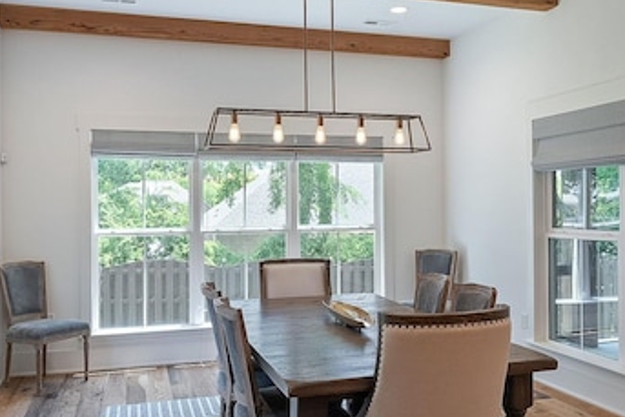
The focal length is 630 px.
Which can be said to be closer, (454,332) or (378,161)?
(454,332)

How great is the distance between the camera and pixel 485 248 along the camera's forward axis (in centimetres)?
534

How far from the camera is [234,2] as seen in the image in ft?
15.9

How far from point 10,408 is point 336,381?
3011 millimetres

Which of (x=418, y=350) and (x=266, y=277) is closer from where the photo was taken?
(x=418, y=350)

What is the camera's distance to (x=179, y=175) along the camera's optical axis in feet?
18.2

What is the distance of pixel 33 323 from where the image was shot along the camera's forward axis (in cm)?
474

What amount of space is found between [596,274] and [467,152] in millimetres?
1778

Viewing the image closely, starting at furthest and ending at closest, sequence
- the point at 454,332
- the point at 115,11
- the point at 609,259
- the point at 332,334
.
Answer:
1. the point at 115,11
2. the point at 609,259
3. the point at 332,334
4. the point at 454,332

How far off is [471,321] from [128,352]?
13.0 feet

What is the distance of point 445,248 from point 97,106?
132 inches

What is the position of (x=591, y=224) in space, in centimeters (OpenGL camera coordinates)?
(193, -11, -426)

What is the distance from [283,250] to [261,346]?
2962mm

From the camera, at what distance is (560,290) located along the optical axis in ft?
15.1

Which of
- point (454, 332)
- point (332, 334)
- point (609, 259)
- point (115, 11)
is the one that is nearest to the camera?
point (454, 332)

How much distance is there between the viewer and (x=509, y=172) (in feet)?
16.3

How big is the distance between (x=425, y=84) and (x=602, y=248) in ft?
8.26

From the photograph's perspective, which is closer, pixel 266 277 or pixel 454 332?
pixel 454 332

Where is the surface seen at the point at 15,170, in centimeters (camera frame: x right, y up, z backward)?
(-234, 30, -511)

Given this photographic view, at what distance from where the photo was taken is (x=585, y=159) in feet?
13.3

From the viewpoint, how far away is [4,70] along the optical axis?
200 inches

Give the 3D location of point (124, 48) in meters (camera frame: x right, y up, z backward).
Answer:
(-1.56, 1.34, -5.33)

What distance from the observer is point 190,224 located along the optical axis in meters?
5.53
